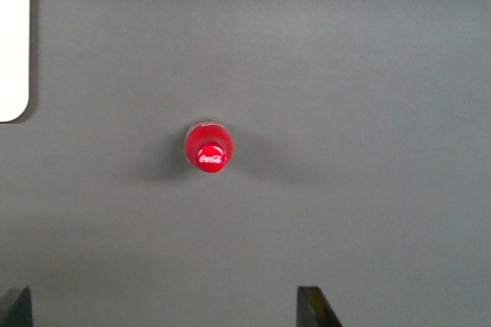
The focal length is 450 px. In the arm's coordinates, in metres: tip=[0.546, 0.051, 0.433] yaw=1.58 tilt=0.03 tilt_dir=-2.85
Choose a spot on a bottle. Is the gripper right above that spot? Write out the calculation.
Bottle: pixel (209, 146)
Where the gripper would land: (184, 151)
Offset right in the picture ≈ 0.029 m
Offset up in the picture ≈ 0.012 m
Picture right, in the arm's axes = (cos(yaw), sin(yaw)) = (cos(1.58), sin(1.58)) = (-0.009, 1.000)
Picture up, in the arm's axes = (-sin(yaw), cos(yaw)) = (-1.000, -0.009)
Move = offset right × picture right + offset up × picture up = 0.029 × (-0.009, 1.000) + 0.012 × (-1.000, -0.009) = (-0.012, 0.029) m
Target = tip + move = (0.546, 0.051) + (-0.012, 0.029) = (0.534, 0.080) m
Distance to move = √((-0.012)² + 0.029²) = 0.031 m
Lined up (within 0.02 m)? 0.031 ≥ 0.02, so no
